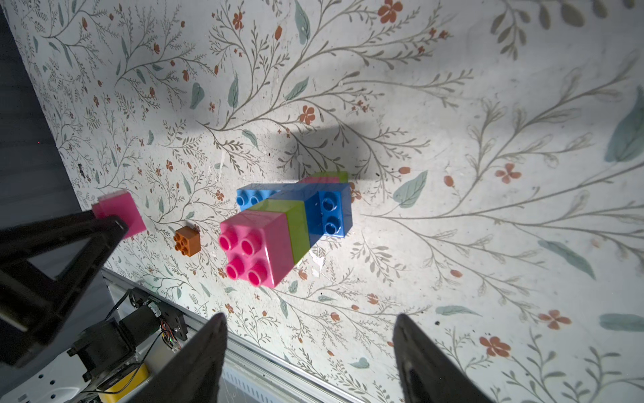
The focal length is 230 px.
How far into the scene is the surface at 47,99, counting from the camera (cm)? 48.5
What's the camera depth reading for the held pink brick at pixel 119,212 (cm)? 17.4
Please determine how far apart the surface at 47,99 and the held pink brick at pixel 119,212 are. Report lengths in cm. 56.7
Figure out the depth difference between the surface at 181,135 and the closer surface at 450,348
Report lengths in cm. 9.6
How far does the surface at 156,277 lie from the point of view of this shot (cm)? 47.5
